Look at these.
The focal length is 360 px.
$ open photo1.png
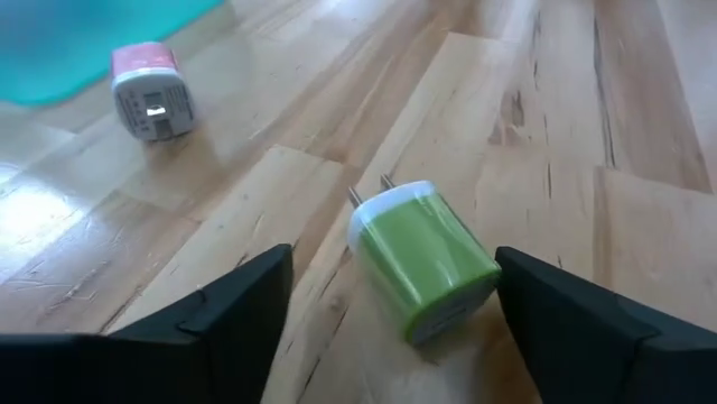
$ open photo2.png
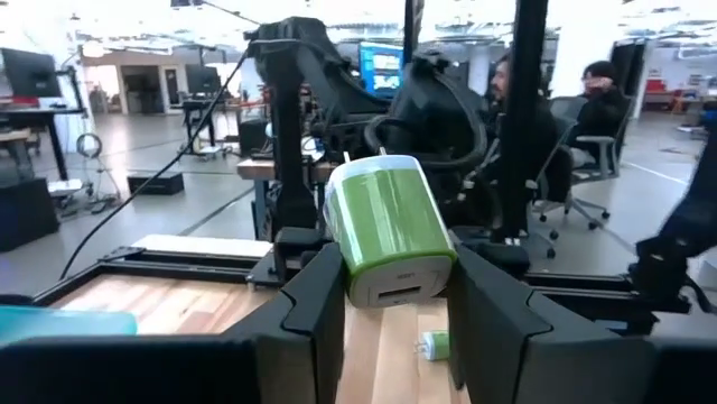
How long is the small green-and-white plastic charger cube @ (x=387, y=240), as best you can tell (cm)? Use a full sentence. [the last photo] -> The longest measurement of the small green-and-white plastic charger cube @ (x=387, y=240) is around 4.4 centimeters.
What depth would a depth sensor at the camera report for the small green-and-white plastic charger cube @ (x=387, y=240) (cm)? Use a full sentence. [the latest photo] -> From the lens, the small green-and-white plastic charger cube @ (x=387, y=240) is about 9.1 centimeters away.
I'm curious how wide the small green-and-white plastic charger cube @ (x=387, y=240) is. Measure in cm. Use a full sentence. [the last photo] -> A grasp on the small green-and-white plastic charger cube @ (x=387, y=240) requires a jaw opening of about 2.8 centimeters.
